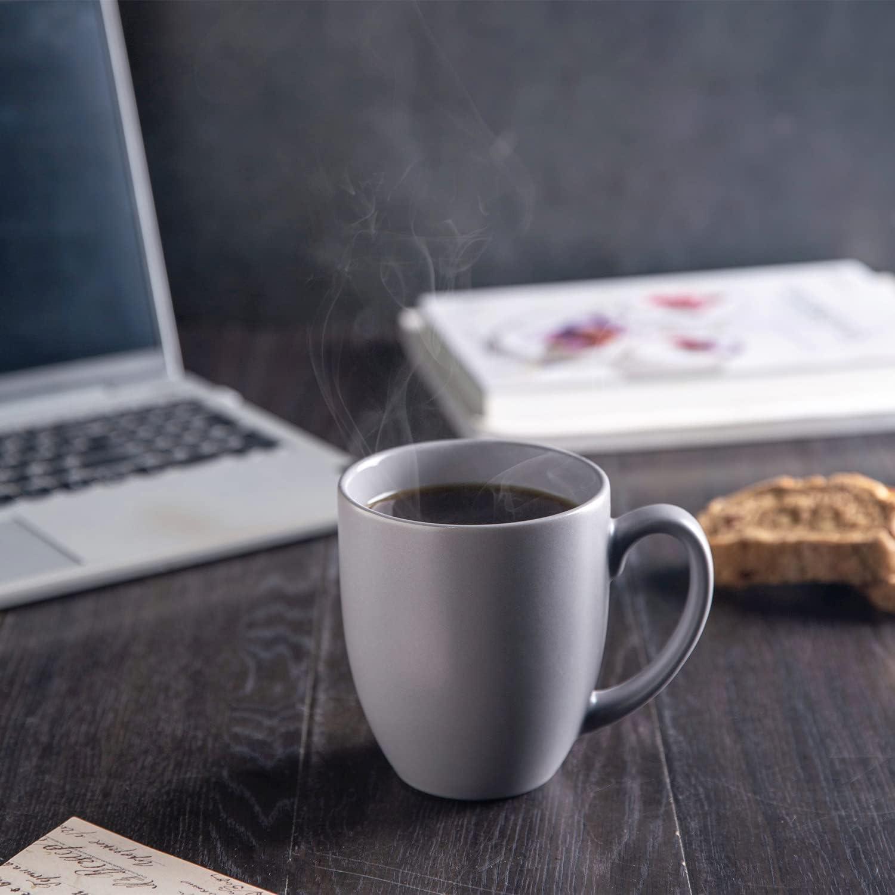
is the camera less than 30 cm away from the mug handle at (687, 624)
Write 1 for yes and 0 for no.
0
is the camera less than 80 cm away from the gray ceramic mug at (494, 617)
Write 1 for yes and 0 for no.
1
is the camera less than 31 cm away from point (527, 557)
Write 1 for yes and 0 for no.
0
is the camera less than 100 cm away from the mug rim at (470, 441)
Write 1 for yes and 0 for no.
1
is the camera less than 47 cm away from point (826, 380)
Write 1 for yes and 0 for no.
0
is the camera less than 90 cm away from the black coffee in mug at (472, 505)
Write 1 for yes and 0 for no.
1
